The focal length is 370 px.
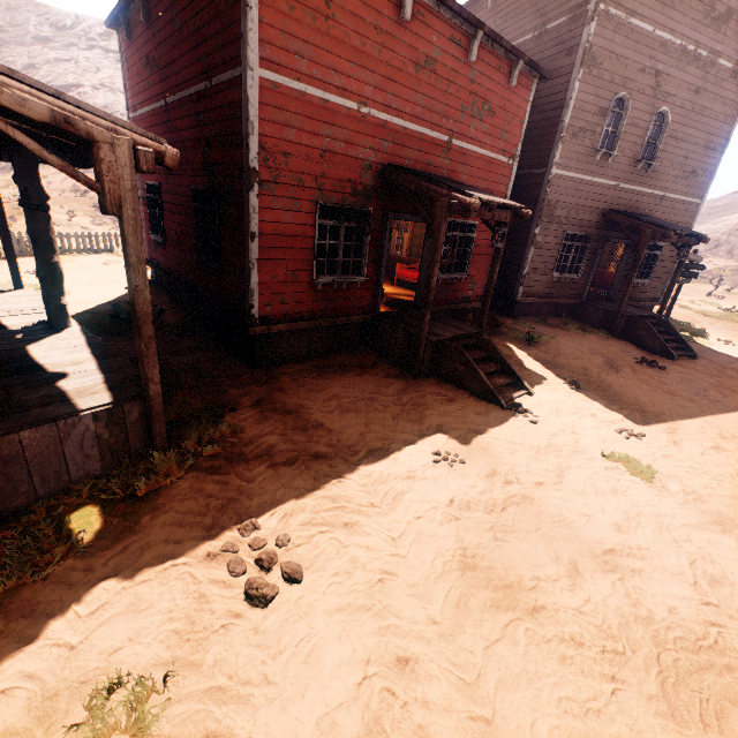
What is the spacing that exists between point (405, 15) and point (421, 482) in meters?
8.10

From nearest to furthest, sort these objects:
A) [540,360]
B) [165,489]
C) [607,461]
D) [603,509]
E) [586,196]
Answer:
[165,489]
[603,509]
[607,461]
[540,360]
[586,196]

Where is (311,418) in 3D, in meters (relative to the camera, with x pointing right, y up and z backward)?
(-0.94, -0.80, -6.05)

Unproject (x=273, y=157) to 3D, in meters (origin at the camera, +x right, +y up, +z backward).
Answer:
(-1.59, 3.54, -6.17)

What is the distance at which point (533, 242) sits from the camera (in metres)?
12.4

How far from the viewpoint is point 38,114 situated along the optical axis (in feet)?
9.53

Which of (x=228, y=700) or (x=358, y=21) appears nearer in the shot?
(x=228, y=700)

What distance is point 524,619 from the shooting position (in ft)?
11.0

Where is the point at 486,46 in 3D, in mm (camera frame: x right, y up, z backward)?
(2632, 7247, -8297)

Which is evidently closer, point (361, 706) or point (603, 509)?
point (361, 706)

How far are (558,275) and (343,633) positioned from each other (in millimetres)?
13527

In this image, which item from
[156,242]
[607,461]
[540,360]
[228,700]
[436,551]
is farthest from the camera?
[156,242]

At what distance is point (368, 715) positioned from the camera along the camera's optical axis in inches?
103

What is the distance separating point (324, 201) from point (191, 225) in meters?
3.48

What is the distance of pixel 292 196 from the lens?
6625 millimetres

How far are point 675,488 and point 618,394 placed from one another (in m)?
3.55

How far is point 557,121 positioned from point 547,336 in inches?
257

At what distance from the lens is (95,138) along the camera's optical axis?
321cm

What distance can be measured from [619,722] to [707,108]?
18219 mm

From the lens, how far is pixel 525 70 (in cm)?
938

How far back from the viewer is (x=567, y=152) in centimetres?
1148

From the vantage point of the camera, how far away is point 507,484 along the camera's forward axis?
5.07 m
